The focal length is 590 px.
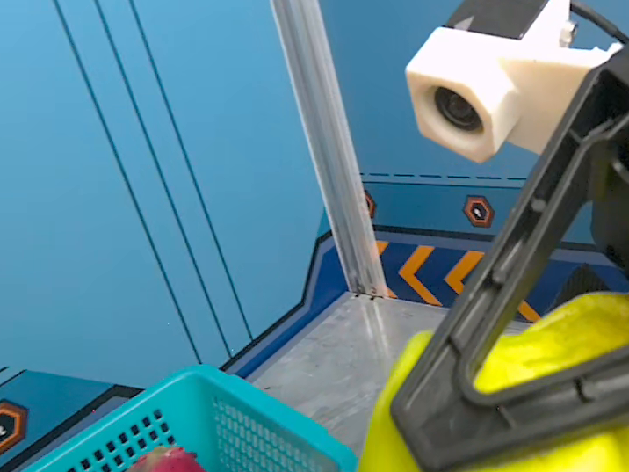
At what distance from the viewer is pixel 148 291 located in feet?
2.338

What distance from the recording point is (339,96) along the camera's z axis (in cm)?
82.2

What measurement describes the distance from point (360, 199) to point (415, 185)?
9.9cm

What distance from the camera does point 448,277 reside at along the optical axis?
82.8cm

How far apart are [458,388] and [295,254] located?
74.9 centimetres

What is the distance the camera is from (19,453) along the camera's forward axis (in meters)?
0.642

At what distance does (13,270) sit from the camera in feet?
2.040

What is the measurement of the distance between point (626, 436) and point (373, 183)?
0.764 metres

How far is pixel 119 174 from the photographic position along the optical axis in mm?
679

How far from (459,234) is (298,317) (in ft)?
0.821

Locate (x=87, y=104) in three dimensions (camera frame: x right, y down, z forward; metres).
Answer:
(-0.212, -0.124, 0.650)

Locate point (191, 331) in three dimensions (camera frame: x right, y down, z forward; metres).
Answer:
(-0.132, 0.102, 0.754)

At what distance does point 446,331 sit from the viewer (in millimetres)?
109

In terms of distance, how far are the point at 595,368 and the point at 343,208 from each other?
0.786 meters

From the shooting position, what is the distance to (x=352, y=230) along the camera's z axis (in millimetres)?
887

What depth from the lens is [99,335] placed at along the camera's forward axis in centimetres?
68.2

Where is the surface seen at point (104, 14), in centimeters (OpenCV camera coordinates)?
(-19.9, -21.0, 65.0)

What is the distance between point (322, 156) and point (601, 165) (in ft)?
2.468
